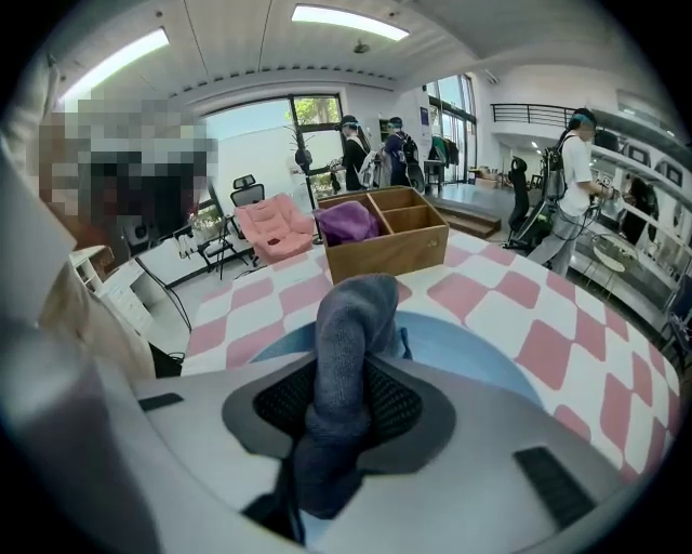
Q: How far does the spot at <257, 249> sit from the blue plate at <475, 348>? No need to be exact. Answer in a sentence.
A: In the real scene, the blue plate at <475, 348> and the spot at <257, 249> are separated by 162 centimetres, point to point.
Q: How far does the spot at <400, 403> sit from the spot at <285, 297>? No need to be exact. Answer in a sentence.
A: In the real scene, the spot at <285, 297> and the spot at <400, 403> are separated by 23 centimetres, point to point.
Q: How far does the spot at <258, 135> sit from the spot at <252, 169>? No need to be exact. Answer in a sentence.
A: In the real scene, the spot at <252, 169> and the spot at <258, 135> are separated by 59 centimetres, point to point.
